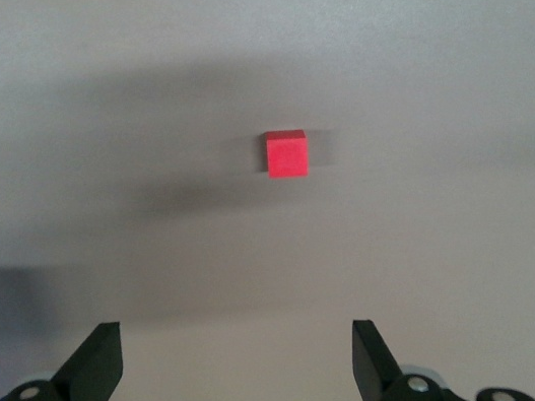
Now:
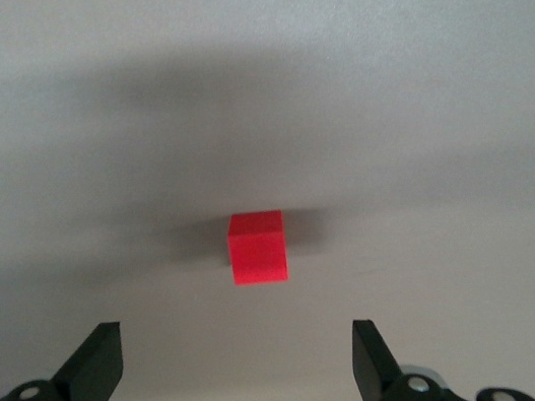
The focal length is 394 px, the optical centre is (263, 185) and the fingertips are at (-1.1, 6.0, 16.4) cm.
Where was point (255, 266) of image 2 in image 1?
[284, 163]
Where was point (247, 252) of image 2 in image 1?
[278, 153]
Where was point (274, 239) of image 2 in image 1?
[299, 143]
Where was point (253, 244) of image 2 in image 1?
[283, 147]
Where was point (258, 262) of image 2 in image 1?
[286, 160]
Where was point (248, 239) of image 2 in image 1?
[280, 143]
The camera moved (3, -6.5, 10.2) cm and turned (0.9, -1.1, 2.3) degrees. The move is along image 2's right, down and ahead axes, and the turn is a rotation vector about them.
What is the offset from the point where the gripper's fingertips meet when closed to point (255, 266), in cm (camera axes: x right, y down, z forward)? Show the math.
In image 1: (284, 163)
Lens distortion: small
Without the rotation = (284, 163) rotated by (-0.9, 1.1, -2.3) degrees = (291, 168)
Parallax in y = 168 - 266 = -98 px
Pixels from centre = 168 - 185 = -17 px
Depth = (focal length · move down - pixels from centre · move ahead) / parallax = (394 · (-6.5) - (-17) · 10.2) / (-98) = (-2561 - (-173.4)) / (-98) = -2387.6 / (-98) = 24.4 cm
Right of the camera = (x - centre x) · depth / focal length = (255 - 263) · 24.4 / 394 = -0.5 cm
Down from the camera = (y - centre y) · depth / focal length = (266 - 185) · 24.4 / 394 = 5.0 cm
Offset = (right, down, depth) - fingertips = (-0.5, 5.0, 24.4) - (-1.1, 6.0, 16.4) = (0.6, -1.0, 8.0) cm
Between the fingers? no
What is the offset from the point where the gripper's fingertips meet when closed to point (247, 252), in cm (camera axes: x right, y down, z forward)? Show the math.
In image 1: (278, 153)
Lens distortion: small
Without the rotation = (278, 153) rotated by (-0.9, 1.1, -2.3) degrees = (284, 158)
Parallax in y = 158 - 252 = -94 px
Pixels from centre = 158 - 185 = -27 px
Depth = (focal length · move down - pixels from centre · move ahead) / parallax = (394 · (-6.5) - (-27) · 10.2) / (-94) = (-2561 - (-275.4)) / (-94) = -2285.6 / (-94) = 24.3 cm
Right of the camera = (x - centre x) · depth / focal length = (247 - 263) · 24.3 / 394 = -1.0 cm
Down from the camera = (y - centre y) · depth / focal length = (252 - 185) · 24.3 / 394 = 4.1 cm
Offset = (right, down, depth) - fingertips = (-1.0, 4.1, 24.3) - (-1.1, 6.0, 16.4) = (0.1, -1.9, 7.9) cm
Between the fingers? no
